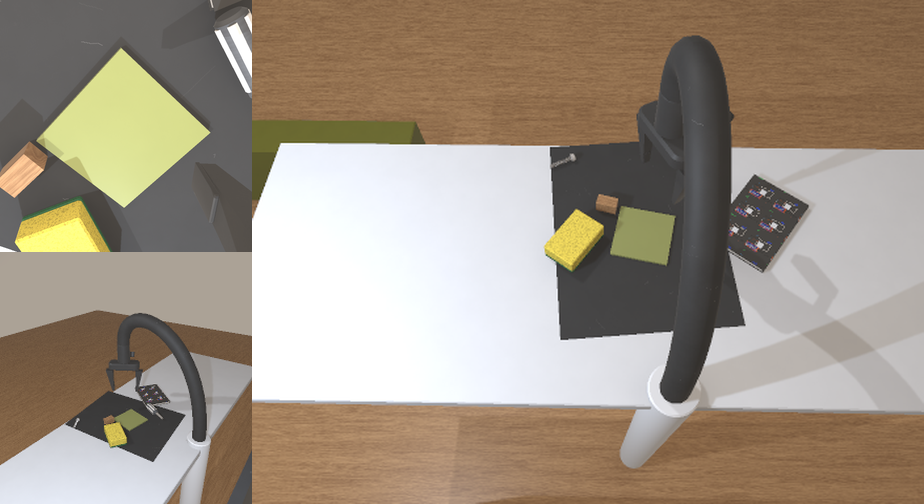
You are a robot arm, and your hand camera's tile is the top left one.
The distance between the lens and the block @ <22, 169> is 26.0 cm.
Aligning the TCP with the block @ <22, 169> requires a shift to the left.
